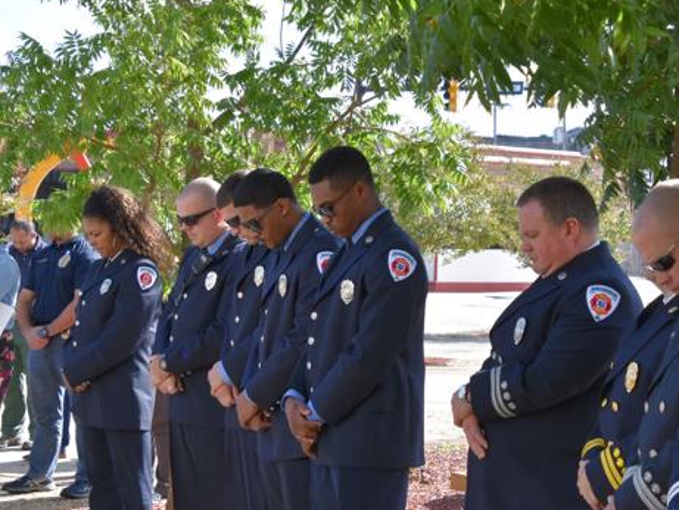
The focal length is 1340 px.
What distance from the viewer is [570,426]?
5028 mm

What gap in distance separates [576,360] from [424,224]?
77.0ft

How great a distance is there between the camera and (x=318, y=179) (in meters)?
5.77

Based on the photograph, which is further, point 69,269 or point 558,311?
point 69,269

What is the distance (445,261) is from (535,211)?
2626cm

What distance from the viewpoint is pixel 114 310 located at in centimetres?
754

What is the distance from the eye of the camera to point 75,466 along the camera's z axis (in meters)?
12.2

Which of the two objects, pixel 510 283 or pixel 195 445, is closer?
pixel 195 445

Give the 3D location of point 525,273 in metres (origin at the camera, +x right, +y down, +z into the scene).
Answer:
(7.36, 0.73, 53.04)

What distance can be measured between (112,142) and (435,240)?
19990mm

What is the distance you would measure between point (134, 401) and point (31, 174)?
431cm

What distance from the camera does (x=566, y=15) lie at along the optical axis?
4143mm

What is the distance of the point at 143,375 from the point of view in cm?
761

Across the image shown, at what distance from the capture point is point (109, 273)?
300 inches

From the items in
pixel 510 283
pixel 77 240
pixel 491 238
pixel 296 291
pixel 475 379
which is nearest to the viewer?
pixel 475 379

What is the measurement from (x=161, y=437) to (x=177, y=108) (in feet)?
9.17

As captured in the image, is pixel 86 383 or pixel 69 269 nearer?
pixel 86 383

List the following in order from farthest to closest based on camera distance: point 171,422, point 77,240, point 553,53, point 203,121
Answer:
point 77,240, point 203,121, point 171,422, point 553,53

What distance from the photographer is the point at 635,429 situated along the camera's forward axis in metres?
4.21

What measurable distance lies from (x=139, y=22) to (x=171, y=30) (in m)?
0.28

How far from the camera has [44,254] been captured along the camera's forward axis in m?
11.0

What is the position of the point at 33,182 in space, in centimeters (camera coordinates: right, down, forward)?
(-266, -63, 1181)

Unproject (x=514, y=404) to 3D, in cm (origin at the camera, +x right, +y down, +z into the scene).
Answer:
(65, 55, 492)
